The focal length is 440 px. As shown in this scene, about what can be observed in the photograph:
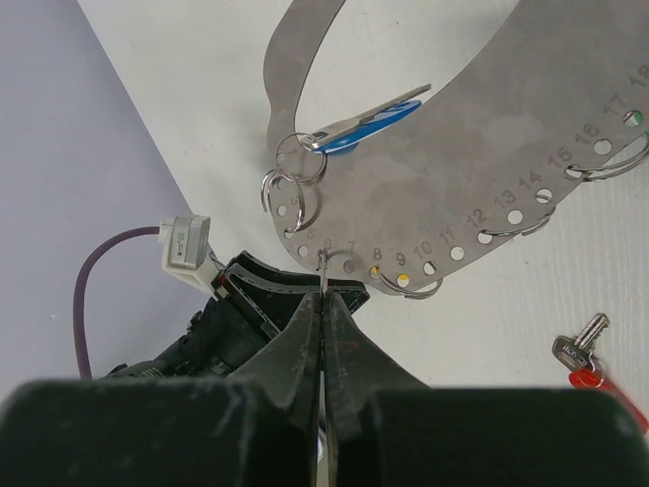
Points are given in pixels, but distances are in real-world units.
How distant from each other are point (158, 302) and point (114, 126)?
361 mm

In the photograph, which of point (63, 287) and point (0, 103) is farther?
point (63, 287)

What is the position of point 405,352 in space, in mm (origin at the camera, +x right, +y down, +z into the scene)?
(84, 114, 454)

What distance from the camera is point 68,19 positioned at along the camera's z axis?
2.375 ft

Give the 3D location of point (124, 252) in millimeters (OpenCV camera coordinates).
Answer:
(-393, 17, 857)

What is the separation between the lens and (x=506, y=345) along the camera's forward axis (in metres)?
0.313

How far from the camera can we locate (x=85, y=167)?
0.785 meters

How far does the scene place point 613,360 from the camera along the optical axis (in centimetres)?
24.4

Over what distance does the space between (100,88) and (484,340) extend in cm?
76.2

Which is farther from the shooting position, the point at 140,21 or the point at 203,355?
the point at 140,21

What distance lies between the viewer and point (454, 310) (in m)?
0.341

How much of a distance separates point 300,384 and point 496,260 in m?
0.230

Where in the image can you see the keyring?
[610,171]

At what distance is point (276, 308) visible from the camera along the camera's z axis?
1.199ft

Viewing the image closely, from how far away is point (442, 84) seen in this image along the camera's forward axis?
9.03 inches

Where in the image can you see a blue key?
(371, 123)

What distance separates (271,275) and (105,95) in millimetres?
608

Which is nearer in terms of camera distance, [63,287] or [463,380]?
[463,380]

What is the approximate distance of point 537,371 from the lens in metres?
0.302
